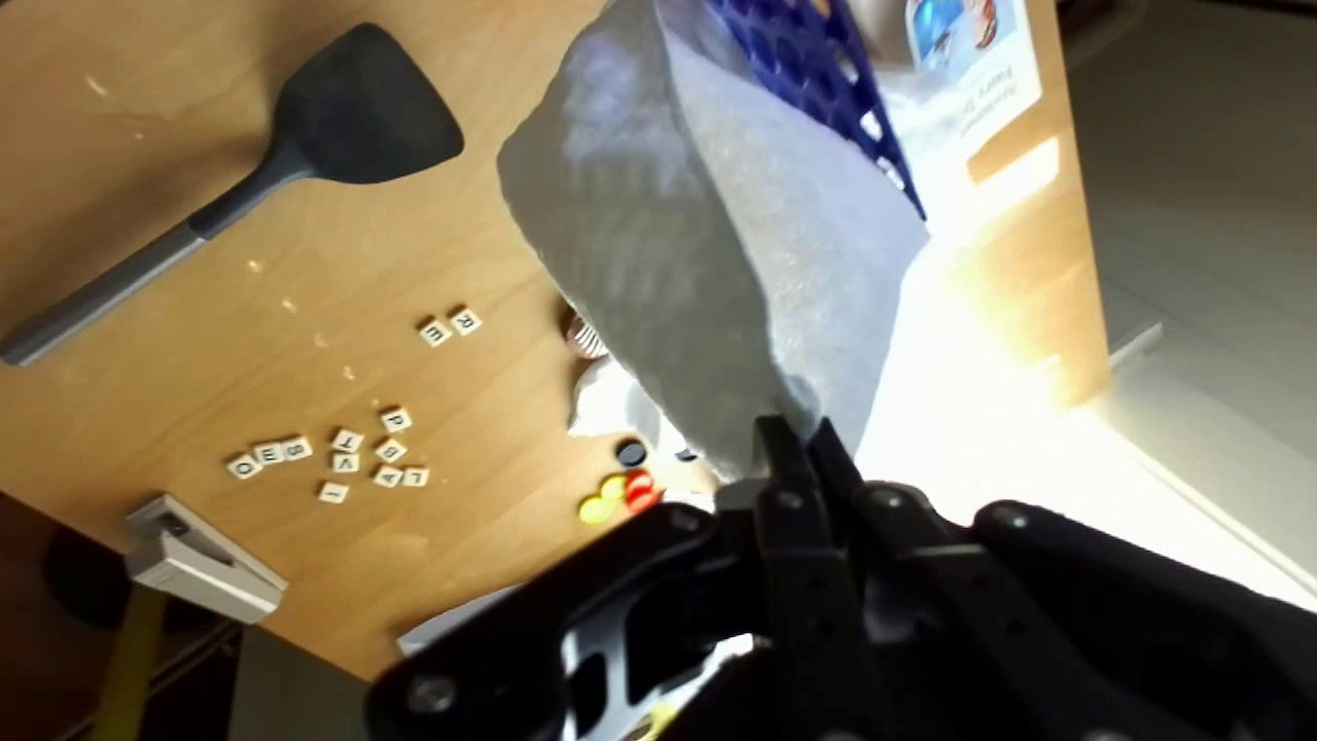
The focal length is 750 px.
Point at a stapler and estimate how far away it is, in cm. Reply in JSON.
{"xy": [206, 563], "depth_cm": 62.0}
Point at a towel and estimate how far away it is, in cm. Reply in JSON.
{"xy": [659, 225], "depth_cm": 17.6}
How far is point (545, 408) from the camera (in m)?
0.693
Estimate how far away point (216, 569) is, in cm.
63.0
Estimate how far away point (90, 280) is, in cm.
51.0
